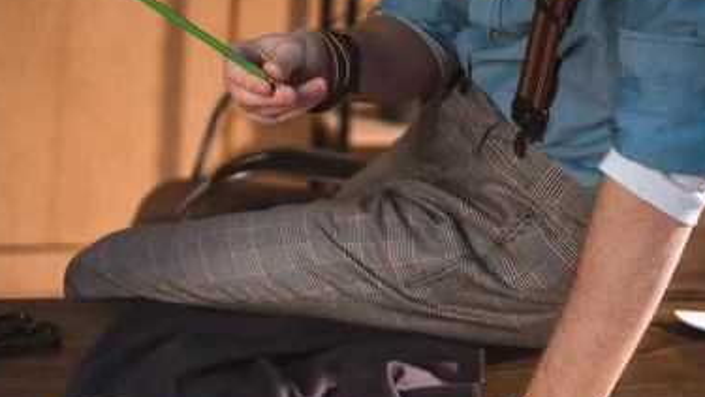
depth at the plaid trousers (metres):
2.24
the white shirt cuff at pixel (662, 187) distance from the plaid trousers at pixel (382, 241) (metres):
0.41
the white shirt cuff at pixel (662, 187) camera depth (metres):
1.91
